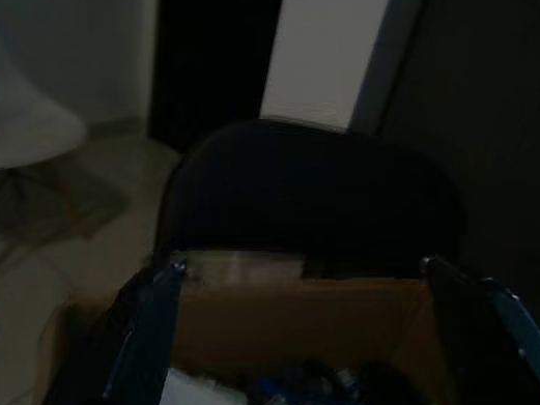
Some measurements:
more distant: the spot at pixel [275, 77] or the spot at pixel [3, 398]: The spot at pixel [3, 398]
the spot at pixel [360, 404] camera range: 51.4 cm
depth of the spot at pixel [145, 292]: 8.7 cm
